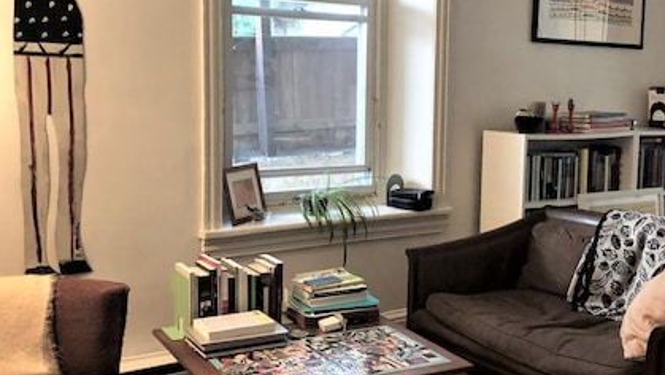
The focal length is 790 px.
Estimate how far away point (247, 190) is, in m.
3.369
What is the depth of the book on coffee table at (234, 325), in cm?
254.7
